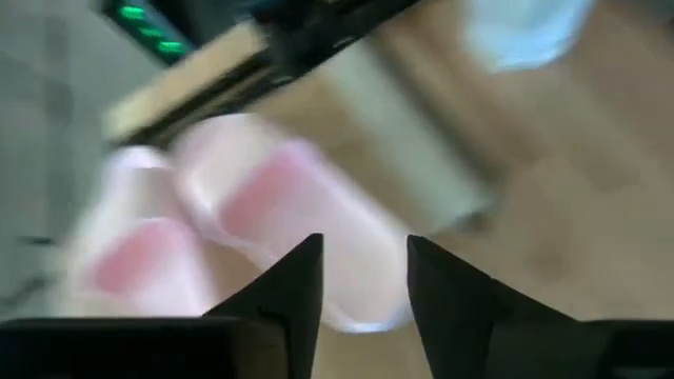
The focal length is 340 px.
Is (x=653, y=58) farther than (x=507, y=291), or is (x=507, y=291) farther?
(x=653, y=58)

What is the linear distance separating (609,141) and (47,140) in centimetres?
282.2

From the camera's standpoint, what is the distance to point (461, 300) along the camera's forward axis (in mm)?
68

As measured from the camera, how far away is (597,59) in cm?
39.9

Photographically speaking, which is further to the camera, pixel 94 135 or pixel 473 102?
pixel 94 135

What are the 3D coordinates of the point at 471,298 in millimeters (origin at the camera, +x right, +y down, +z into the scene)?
(25, 20, 66)

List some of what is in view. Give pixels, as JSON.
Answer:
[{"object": "blurred pink slides", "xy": [264, 212]}]

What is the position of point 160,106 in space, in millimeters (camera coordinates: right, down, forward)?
(-316, -151, 598)

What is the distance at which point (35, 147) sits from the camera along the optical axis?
2.173 m

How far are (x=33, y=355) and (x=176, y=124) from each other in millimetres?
609

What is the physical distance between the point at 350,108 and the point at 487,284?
432 millimetres

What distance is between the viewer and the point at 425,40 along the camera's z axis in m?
0.481

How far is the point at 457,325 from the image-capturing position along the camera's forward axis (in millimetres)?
70

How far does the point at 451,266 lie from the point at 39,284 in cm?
238.3

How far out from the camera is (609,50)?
15.69 inches

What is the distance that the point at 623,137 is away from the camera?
0.362 meters

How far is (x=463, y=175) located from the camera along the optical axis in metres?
0.402

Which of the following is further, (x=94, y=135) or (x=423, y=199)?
(x=94, y=135)
